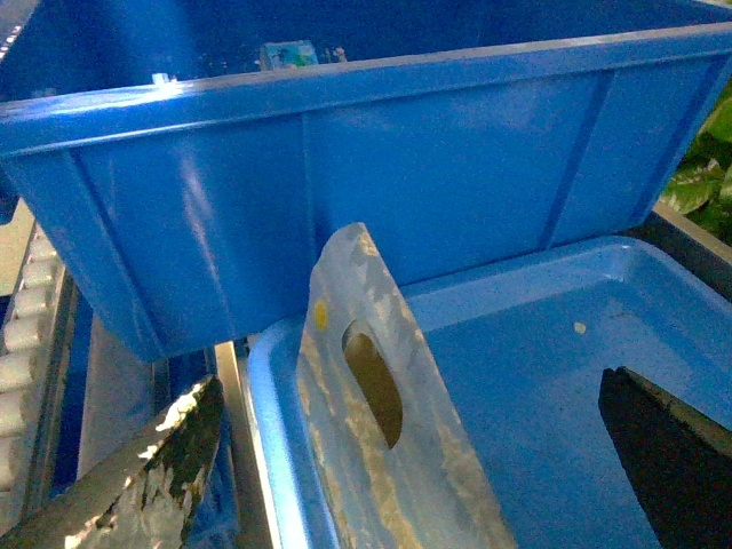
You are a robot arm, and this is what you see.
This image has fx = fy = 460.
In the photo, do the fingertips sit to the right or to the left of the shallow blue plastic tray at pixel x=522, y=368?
left
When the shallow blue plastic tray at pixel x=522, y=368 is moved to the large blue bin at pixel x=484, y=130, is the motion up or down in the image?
up
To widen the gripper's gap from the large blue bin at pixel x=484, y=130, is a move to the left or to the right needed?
left
